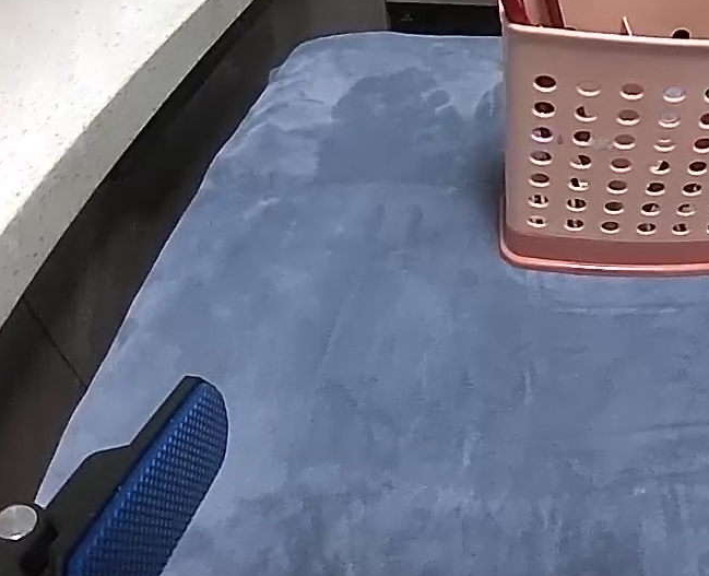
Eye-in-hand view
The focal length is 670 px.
Q: Camera distance of the spot at pixel (96,552) in inches? Tell me briefly.
A: Looks like 3.0 inches.
Q: How far is the spot at pixel (414,105) from me, looking through this camera in inches? Tell me briefly.
A: Depth: 18.3 inches.
Q: How far away does the spot at pixel (84,95) sit from the point where this was shot in inches? Answer in a sentence.
A: I'd say 16.7 inches.
Q: Now determine: the spot at pixel (582,7) or the spot at pixel (215,195), which is farther from the camera? Answer in a sentence.
A: My answer is the spot at pixel (215,195).
Q: Give the depth of the spot at pixel (451,141) relative to the camera. Give it in inches. Tell me briefly.
A: Somewhere near 17.1 inches.
Q: Estimate the distance between the camera and the spot at pixel (193,126). Give it in inches. Answer in a sentence.
A: The camera is 20.9 inches from the spot at pixel (193,126).
